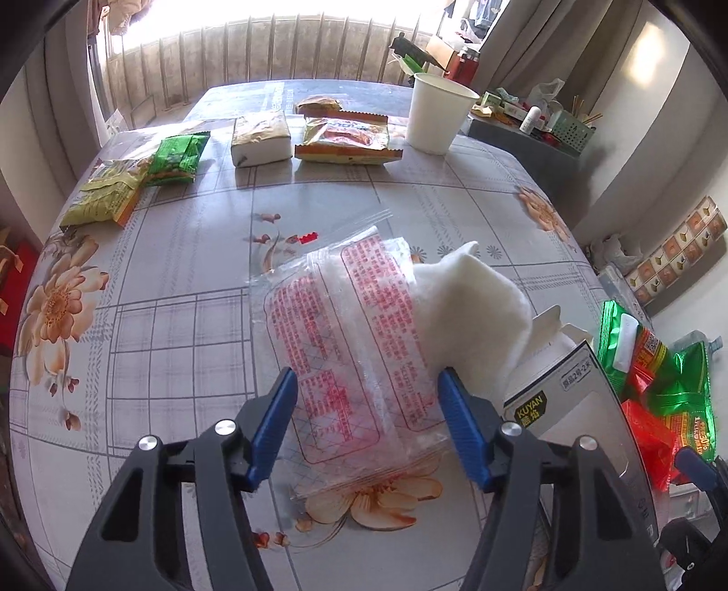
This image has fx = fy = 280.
- Quick check: how far is the point at (264, 242) from the point at (209, 171)? I need it in inches. No need to be exact. Number only.
= 5
- Quick check: how far is the point at (491, 157) from the point at (303, 73)? I need it in inches. No need to be exact. Number only.
= 70
- Quick check: how far is the point at (390, 463) from the point at (423, 95)? I need it in inches. No need to be exact. Number only.
= 12
- distance camera the point at (423, 95)
I need it in inches. No need to be exact. Number only.
= 9
- How far does the camera sit from the point at (303, 73)? I need it in inches. No need to be exact. Number only.
= 53
- Is the point at (390, 463) or is the point at (264, 242) the farther one from the camera?
= point at (264, 242)
